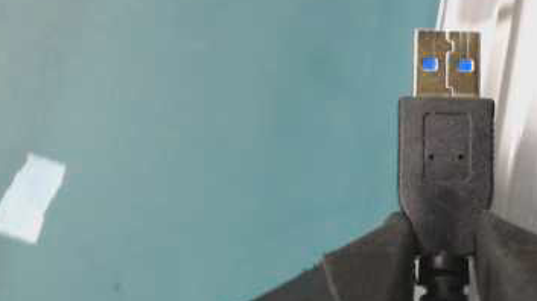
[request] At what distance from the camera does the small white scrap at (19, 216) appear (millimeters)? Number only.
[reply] 210
